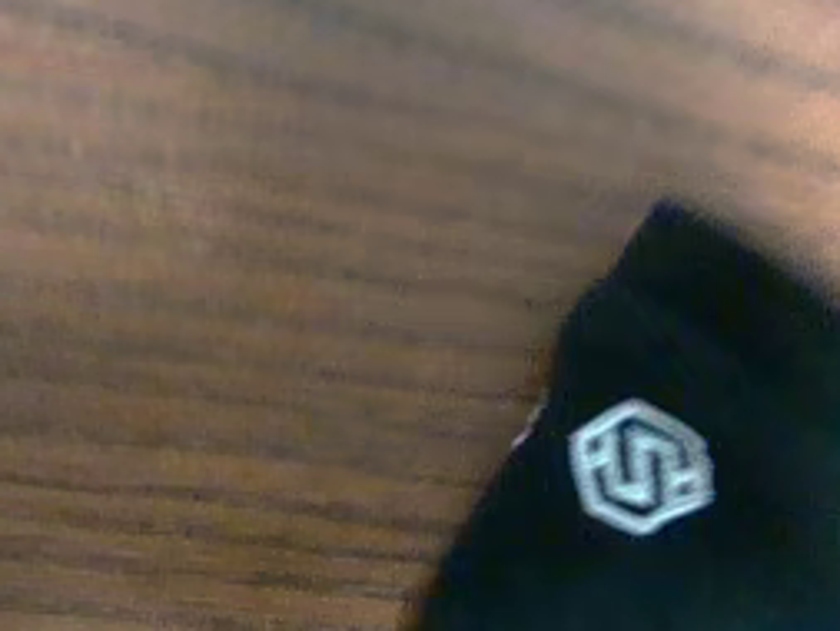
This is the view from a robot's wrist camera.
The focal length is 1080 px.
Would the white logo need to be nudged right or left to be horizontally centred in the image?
left
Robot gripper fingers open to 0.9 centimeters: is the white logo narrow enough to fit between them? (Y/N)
N
